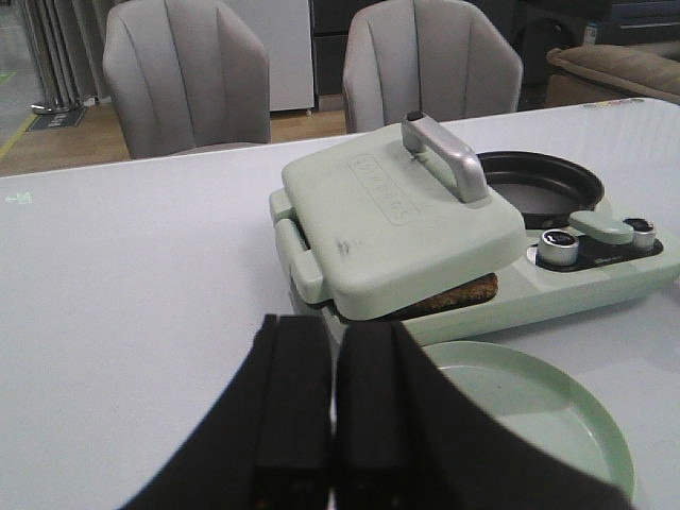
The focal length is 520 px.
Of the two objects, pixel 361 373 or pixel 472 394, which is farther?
pixel 472 394

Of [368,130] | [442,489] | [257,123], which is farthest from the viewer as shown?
[257,123]

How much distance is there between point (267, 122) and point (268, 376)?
66.29 inches

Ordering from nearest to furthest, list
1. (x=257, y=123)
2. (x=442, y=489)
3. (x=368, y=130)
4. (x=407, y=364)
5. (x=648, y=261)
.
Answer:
(x=442, y=489)
(x=407, y=364)
(x=648, y=261)
(x=368, y=130)
(x=257, y=123)

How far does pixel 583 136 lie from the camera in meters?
0.907

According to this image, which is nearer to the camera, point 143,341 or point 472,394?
point 472,394

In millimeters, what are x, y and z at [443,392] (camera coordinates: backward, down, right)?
(-84, 26, 16)

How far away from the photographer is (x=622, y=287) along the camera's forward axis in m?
0.464

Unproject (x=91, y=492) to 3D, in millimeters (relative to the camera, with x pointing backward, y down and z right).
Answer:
(-361, 179, -171)

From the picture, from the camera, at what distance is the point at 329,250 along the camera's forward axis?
435mm

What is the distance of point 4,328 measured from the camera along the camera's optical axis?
0.514 metres

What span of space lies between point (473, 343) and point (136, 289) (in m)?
0.356

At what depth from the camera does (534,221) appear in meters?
0.517

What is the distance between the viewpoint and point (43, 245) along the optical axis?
0.649 metres

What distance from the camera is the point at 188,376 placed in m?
0.451

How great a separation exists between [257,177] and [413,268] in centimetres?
45.9

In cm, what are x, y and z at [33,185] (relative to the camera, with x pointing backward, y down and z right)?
(-80.0, -7.0, -46.8)

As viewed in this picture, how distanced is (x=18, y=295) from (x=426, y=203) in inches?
17.43

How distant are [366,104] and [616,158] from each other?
671 millimetres

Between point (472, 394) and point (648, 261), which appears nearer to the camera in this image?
point (472, 394)

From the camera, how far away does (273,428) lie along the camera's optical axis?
7.8 centimetres

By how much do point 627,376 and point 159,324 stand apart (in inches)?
16.61

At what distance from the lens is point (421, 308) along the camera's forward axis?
420mm
